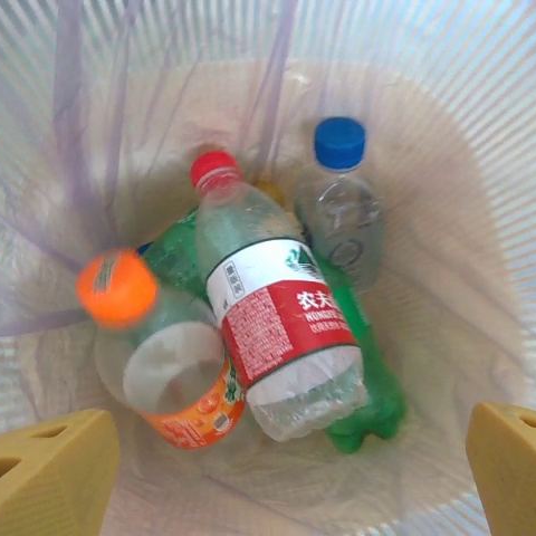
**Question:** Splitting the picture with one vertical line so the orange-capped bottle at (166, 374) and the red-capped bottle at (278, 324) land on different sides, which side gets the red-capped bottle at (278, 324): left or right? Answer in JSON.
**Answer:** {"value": "right"}

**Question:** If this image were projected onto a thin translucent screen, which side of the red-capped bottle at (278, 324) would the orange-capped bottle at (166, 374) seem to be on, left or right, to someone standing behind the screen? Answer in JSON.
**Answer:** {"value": "right"}

